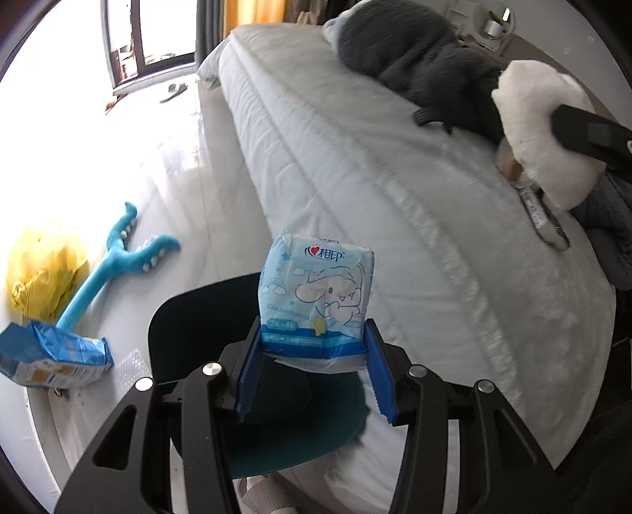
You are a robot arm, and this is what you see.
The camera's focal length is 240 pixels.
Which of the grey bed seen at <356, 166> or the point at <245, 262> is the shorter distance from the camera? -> grey bed seen at <356, 166>
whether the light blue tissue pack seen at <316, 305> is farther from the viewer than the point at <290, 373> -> no
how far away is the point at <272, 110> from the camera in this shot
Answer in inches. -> 11.9
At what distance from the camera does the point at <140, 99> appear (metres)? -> 1.020
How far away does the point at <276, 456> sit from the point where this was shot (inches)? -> 8.4
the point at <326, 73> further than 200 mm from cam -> yes
